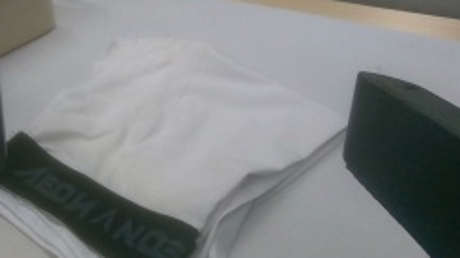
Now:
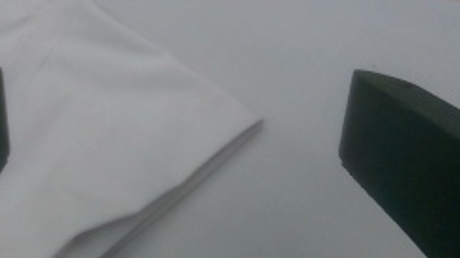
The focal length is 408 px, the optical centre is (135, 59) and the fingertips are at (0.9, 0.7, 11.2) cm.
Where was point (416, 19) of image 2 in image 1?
out of view
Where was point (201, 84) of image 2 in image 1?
[304, 101]
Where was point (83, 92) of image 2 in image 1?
[219, 107]
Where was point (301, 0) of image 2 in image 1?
[368, 50]
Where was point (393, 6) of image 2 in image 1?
[445, 52]
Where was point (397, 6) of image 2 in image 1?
[448, 52]
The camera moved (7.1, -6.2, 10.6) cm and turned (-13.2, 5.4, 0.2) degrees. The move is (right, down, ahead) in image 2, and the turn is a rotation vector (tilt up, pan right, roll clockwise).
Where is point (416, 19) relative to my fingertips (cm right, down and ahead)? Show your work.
In image 1: out of view, so can't triangulate
Depth by eye ≈ 28.9 cm
Right of the camera ≈ 20.1 cm
Down from the camera ≈ -2.9 cm
From the fingertips = (right, down, depth) - fingertips = (20.1, -2.9, 28.9) - (0.9, 0.7, 11.2) = (19.2, -3.6, 17.7) cm
If I closed now, would that point be between the fingertips? no
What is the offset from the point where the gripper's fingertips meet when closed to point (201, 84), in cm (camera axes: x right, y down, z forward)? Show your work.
In image 1: (304, 101)
Lens distortion: small
Corrected for the turn = (304, 101) rotated by (13.2, -5.4, -0.2) degrees = (261, 6)
Parallax in y = 6 - 84 = -78 px
Pixels from centre = 6 - 59 = -53 px
Depth = (focal length · move down - pixels from centre · move ahead) / parallax = (408 · (-6.2) - (-53) · 10.6) / (-78) = (-2529.6 - (-561.8)) / (-78) = -1967.8 / (-78) = 25.2 cm
Right of the camera = (x - centre x) · depth / focal length = (201 - 135) · 25.2 / 408 = 4.1 cm
Down from the camera = (y - centre y) · depth / focal length = (84 - 59) · 25.2 / 408 = 1.5 cm
From the fingertips = (right, down, depth) - fingertips = (4.1, 1.5, 25.2) - (0.9, 0.7, 11.2) = (3.2, 0.8, 14.0) cm
If I closed now, would that point be between the fingertips? no
